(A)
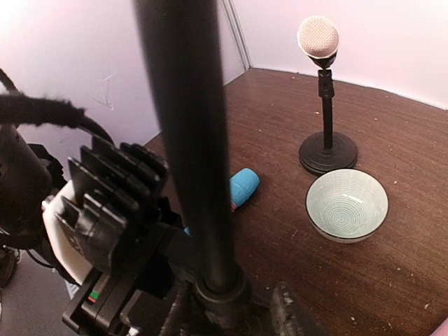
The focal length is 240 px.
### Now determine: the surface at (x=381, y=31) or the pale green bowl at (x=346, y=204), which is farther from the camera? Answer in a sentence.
Given the surface at (x=381, y=31) and the pale green bowl at (x=346, y=204), the farther one from the lens is the surface at (x=381, y=31).

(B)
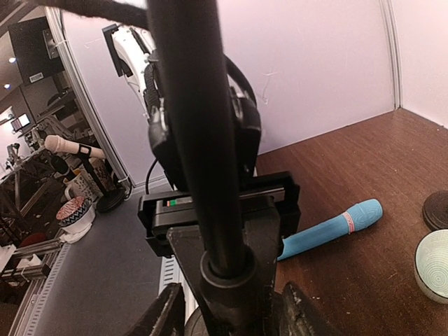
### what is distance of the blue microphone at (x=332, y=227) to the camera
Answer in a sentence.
The z-distance from the camera to the blue microphone at (x=332, y=227) is 35.1 cm.

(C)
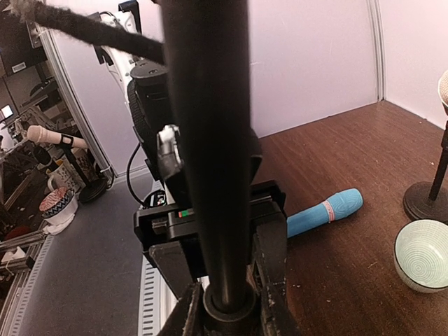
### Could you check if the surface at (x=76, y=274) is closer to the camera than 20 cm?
No.

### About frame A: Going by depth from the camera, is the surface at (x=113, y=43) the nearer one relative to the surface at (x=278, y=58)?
Yes.

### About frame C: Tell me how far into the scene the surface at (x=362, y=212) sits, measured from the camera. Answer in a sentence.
The camera sees the surface at (x=362, y=212) at a depth of 37.2 cm.

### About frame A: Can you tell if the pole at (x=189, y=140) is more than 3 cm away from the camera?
Yes.

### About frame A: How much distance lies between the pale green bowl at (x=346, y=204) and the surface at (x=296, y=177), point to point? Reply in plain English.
Straight-line distance, the pale green bowl at (x=346, y=204) to the surface at (x=296, y=177): 11.4 cm.

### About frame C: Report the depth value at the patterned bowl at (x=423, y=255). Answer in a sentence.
Relative to the camera, the patterned bowl at (x=423, y=255) sits at a depth of 24.2 cm.

